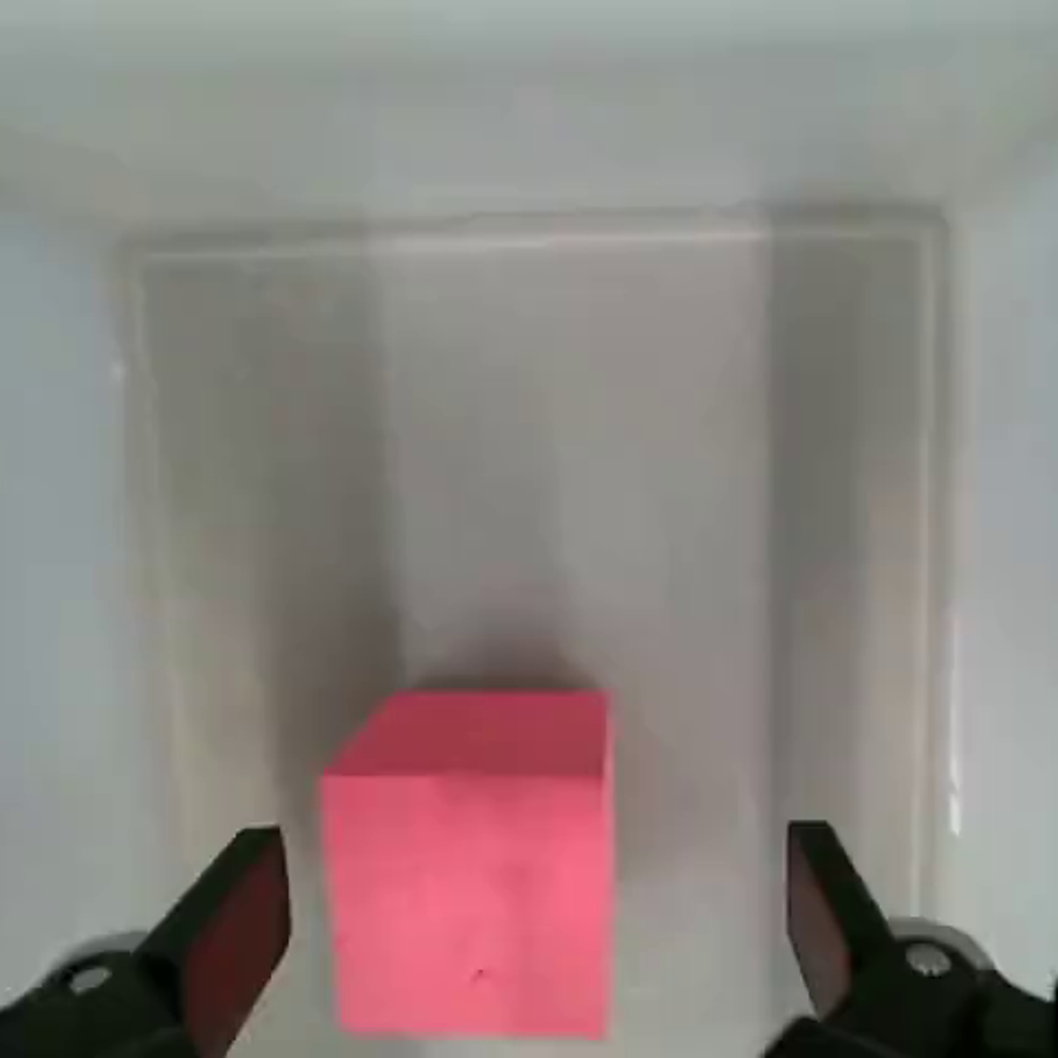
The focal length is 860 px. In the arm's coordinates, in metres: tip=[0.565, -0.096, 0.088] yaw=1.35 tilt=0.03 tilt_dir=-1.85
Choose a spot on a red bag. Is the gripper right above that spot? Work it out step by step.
Red bag: pixel (472, 856)
Spot straight below the gripper: (551, 798)
Error right in the picture ≈ -0.016 m
Error up in the picture ≈ -0.012 m
Picture right, in the arm's axes = (cos(yaw), sin(yaw)) = (cos(1.35), sin(1.35)) = (0.219, 0.976)
Picture up, in the arm's axes = (-sin(yaw), cos(yaw)) = (-0.976, 0.219)
Move = error right · picture right + error up · picture up = -0.016 · (0.219, 0.976) + (-0.012) · (-0.976, 0.219) = (0.008, -0.018) m
Target = tip + move = (0.565, -0.096) + (0.008, -0.018) = (0.573, -0.114) m
Distance to move = √(0.008² + (-0.018)²) = 0.01970 m
Lined up (within 0.02 m)? 0.01970 < 0.02, so yes
